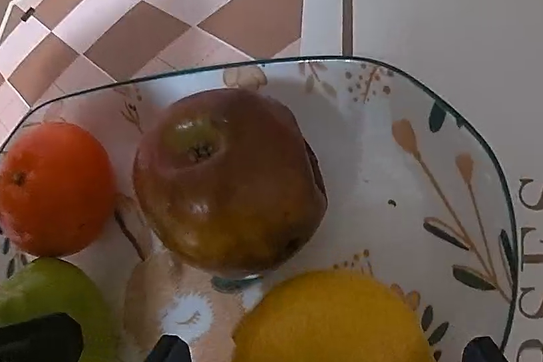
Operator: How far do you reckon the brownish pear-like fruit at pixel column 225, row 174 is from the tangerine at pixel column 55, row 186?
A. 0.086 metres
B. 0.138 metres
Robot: A
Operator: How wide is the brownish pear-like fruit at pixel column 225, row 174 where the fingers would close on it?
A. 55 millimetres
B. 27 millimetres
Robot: A
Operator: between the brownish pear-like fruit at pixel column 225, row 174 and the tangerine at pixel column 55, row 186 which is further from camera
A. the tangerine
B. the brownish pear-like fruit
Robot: A
